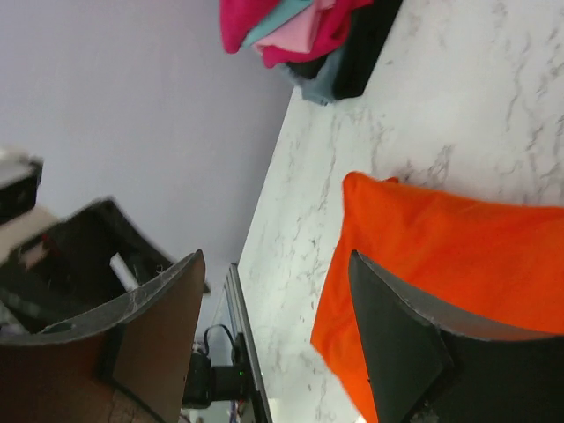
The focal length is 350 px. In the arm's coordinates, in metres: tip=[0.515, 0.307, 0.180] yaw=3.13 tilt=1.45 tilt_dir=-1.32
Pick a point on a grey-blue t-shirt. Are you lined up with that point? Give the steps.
Grey-blue t-shirt: at (322, 84)
Going straight down, the gripper lands at: (504, 286)
Gap right in the image ~ -0.157 m
Gap up in the image ~ 0.294 m
Image right, in the arm's axes = (cos(yaw), sin(yaw)) = (cos(3.13), sin(3.13)) = (-1.000, 0.012)
Image up, in the arm's axes = (-sin(yaw), cos(yaw)) = (-0.012, -1.000)
Move = gap right * image right + gap up * image up = -0.157 * (-1.000, 0.012) + 0.294 * (-0.012, -1.000) = (0.153, -0.296) m
Goal = tip + move = (0.515, 0.307) + (0.153, -0.296) = (0.668, 0.011) m
Distance to move = sqrt(0.153**2 + (-0.296)**2) = 0.333 m
Lined up (within 0.02 m)? 0.333 >= 0.02, so no
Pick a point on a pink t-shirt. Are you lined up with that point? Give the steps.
Pink t-shirt: at (305, 31)
Going straight down, the gripper lands at: (504, 286)
Gap right in the image ~ -0.108 m
Gap up in the image ~ 0.310 m
Image right, in the arm's axes = (cos(yaw), sin(yaw)) = (cos(3.13), sin(3.13)) = (-1.000, 0.012)
Image up, in the arm's axes = (-sin(yaw), cos(yaw)) = (-0.012, -1.000)
Move = gap right * image right + gap up * image up = -0.108 * (-1.000, 0.012) + 0.310 * (-0.012, -1.000) = (0.104, -0.311) m
Goal = tip + move = (0.515, 0.307) + (0.104, -0.311) = (0.619, -0.004) m
Distance to move = sqrt(0.104**2 + (-0.311)**2) = 0.328 m
Lined up (within 0.02 m)? 0.328 >= 0.02, so no
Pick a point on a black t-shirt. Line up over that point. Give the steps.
Black t-shirt: at (366, 43)
Going straight down, the gripper lands at: (504, 286)
Gap right in the image ~ -0.088 m
Gap up in the image ~ 0.303 m
Image right, in the arm's axes = (cos(yaw), sin(yaw)) = (cos(3.13), sin(3.13)) = (-1.000, 0.012)
Image up, in the arm's axes = (-sin(yaw), cos(yaw)) = (-0.012, -1.000)
Move = gap right * image right + gap up * image up = -0.088 * (-1.000, 0.012) + 0.303 * (-0.012, -1.000) = (0.084, -0.304) m
Goal = tip + move = (0.515, 0.307) + (0.084, -0.304) = (0.599, 0.003) m
Distance to move = sqrt(0.084**2 + (-0.304)**2) = 0.315 m
Lined up already (within 0.02 m)? 0.315 >= 0.02, so no
